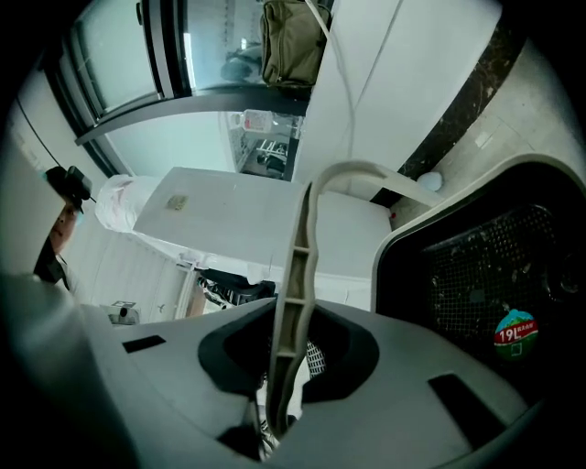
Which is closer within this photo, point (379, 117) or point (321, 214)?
point (379, 117)

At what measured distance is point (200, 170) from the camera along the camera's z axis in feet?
1.337

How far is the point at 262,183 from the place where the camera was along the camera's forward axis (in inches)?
16.22

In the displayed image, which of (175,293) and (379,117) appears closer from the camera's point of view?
(379,117)

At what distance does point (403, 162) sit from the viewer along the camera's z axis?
302 millimetres

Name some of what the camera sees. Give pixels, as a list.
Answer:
- container (458, 276)

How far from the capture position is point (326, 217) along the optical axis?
1.272 feet

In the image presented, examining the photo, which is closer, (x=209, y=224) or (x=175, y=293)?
(x=209, y=224)

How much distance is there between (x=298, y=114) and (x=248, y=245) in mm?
502

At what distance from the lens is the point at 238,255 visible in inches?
12.12

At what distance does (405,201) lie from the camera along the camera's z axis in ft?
1.288

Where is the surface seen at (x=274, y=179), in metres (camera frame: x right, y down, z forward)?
(-0.058, -0.168, 0.426)

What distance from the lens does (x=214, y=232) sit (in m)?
0.322

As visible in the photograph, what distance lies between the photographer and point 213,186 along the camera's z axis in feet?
1.255

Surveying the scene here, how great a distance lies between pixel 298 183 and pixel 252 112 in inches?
9.87

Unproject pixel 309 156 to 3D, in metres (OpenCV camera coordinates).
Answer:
(0.046, -0.211, 0.354)

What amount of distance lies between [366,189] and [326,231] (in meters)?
0.216

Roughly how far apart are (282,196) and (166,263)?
3700 mm
